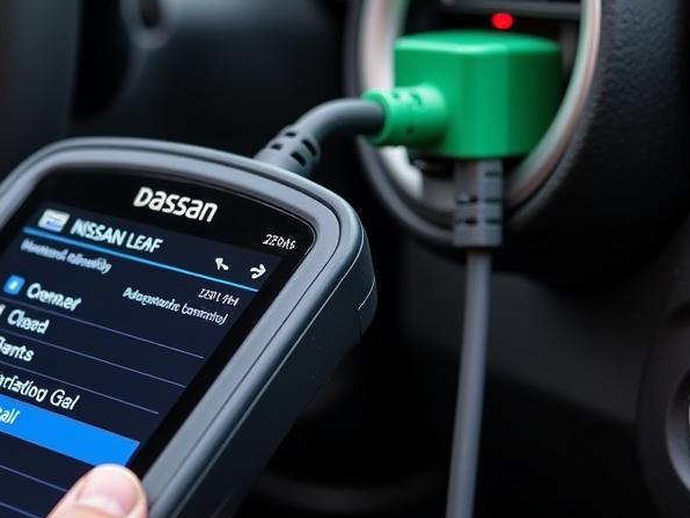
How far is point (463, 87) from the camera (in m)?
0.67
